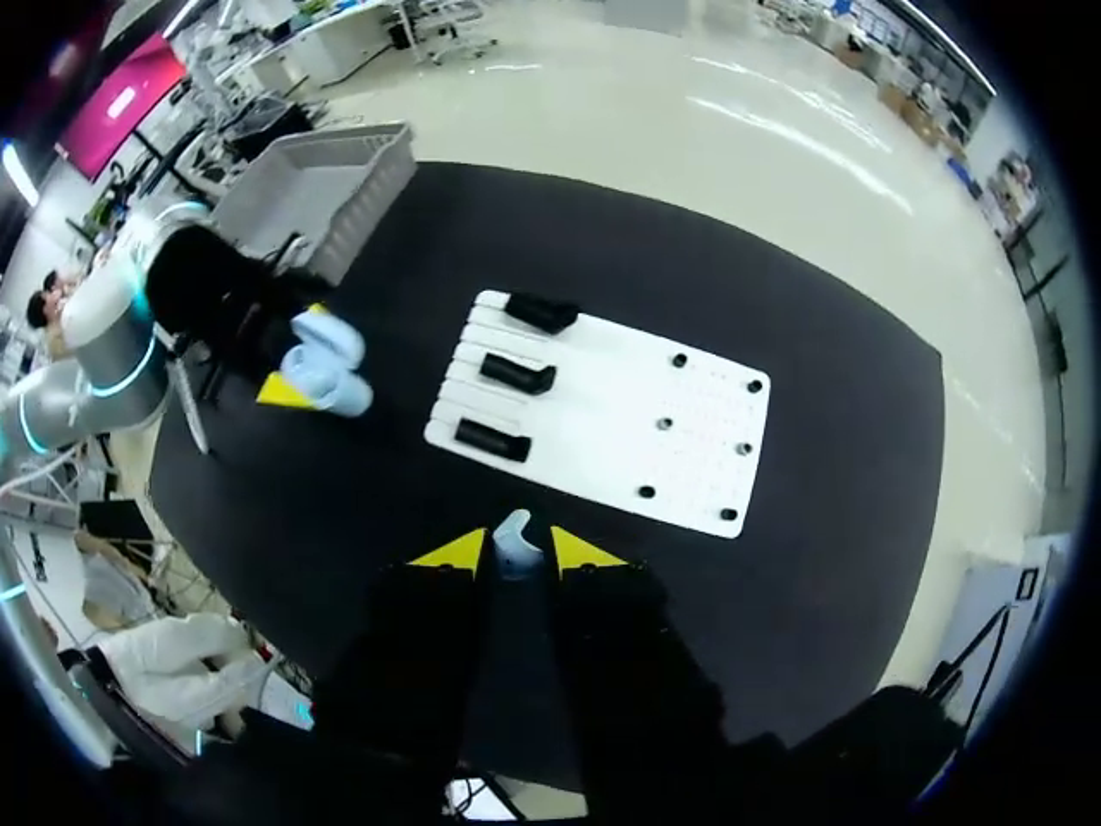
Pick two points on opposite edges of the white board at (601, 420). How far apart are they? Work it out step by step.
Physical size ≈ 15.6 cm
Opposite edges: (578, 496), (630, 328)
Size in the image = √((630 - 578)² + (496 - 328)²) = 176 px
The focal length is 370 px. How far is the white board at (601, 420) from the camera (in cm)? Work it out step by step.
Distance = focal length · physical size / size in the image = 370 · 15.6 / 176 = 32.8 cm
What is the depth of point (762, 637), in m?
0.240
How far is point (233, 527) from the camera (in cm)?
31.9
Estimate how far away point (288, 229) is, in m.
0.426
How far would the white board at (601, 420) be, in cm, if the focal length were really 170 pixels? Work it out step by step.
Distance = focal length · physical size / size in the image = 170 · 15.6 / 176 = 15.1 cm
